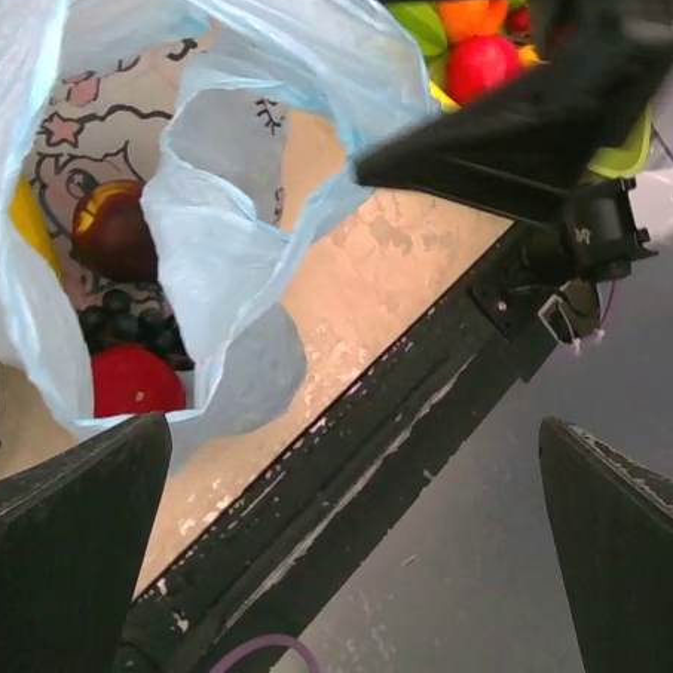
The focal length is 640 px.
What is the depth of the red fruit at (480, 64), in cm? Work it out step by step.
Real size: about 7.3 cm
Opposite edges: (447, 81), (515, 47)
Size in the image = sqrt((515 - 447)^2 + (81 - 47)^2) = 76 px
Depth = focal length * real size / size in the image = 640 * 7.3 / 76 = 61.5 cm
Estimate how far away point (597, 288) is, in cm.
71.3
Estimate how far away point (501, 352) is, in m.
0.64
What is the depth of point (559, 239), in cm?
61.1
